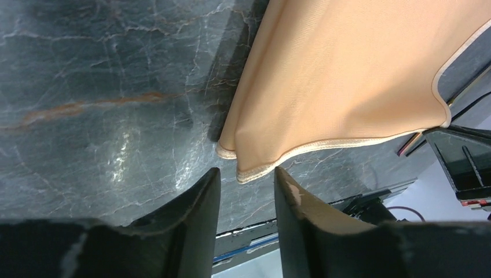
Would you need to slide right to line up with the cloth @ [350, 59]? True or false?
true

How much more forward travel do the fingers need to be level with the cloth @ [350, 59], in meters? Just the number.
0.064

